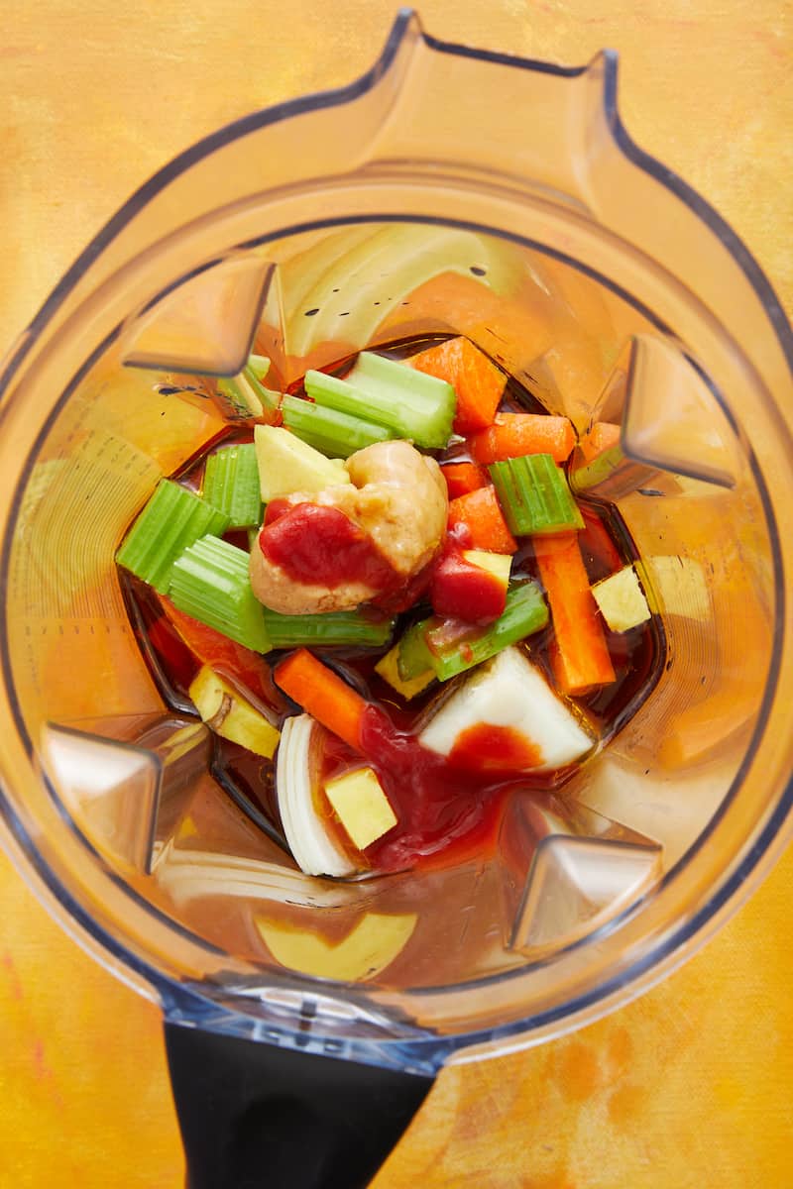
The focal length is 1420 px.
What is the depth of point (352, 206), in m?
0.26
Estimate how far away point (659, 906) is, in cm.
25.8
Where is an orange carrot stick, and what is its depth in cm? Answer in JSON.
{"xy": [572, 614], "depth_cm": 30.1}
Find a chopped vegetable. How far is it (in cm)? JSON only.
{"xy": [507, 720], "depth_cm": 29.1}
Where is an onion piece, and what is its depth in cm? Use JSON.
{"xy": [302, 801], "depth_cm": 29.6}
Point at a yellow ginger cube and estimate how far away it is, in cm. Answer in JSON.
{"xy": [232, 713], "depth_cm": 30.2}
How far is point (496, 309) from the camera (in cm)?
30.7
